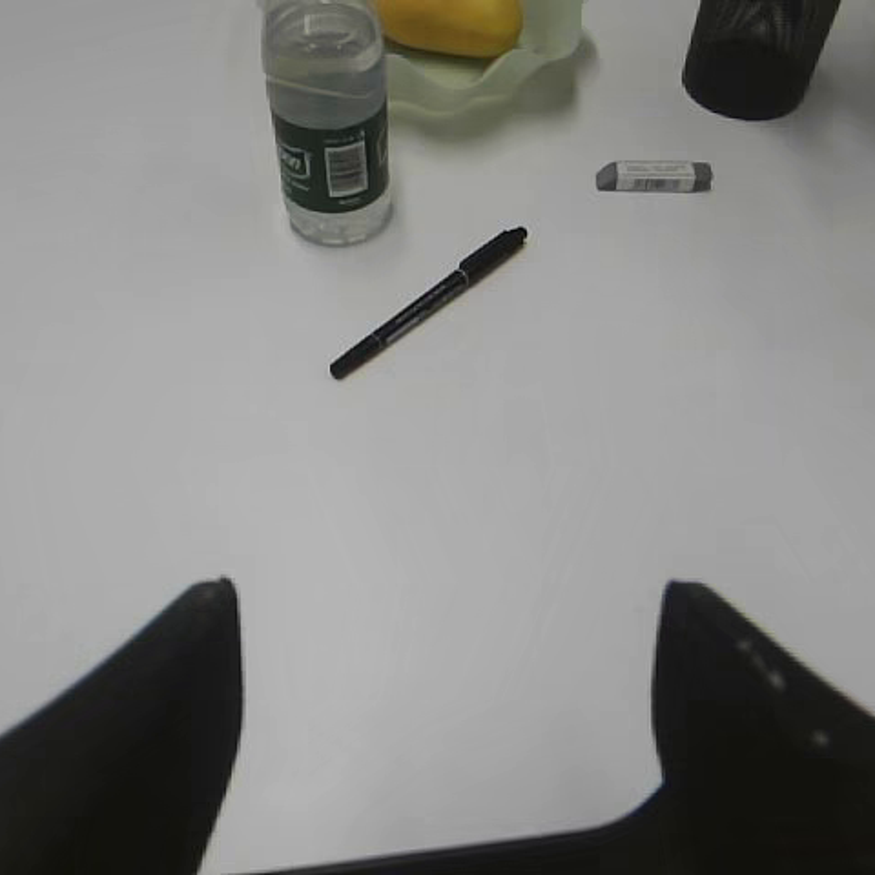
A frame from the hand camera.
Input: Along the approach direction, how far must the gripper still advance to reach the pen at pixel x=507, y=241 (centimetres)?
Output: 38.9 centimetres.
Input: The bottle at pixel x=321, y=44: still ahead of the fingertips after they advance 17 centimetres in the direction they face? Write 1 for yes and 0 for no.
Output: 1
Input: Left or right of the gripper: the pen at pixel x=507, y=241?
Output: Right.
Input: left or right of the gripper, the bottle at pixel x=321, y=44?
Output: Left.
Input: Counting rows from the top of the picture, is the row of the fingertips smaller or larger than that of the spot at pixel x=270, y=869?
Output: Smaller.
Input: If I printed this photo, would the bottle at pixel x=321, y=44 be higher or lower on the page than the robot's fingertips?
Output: Higher.
